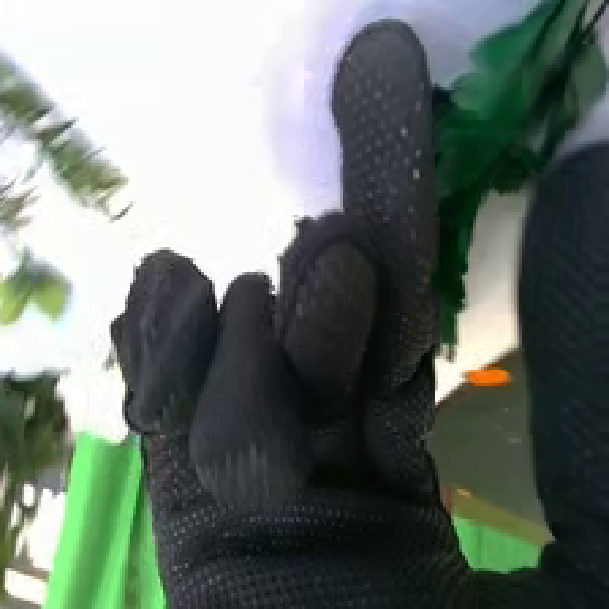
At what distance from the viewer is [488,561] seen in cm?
120.4

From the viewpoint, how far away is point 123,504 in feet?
3.818

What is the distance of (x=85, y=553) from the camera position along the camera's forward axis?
3.629 feet

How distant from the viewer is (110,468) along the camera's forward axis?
1.180 metres

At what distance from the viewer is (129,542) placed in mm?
1140

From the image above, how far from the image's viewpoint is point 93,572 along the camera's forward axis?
1105 millimetres

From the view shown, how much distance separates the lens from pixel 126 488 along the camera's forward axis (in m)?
1.181

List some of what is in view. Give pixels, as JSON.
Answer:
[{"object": "leaves", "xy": [477, 137]}]
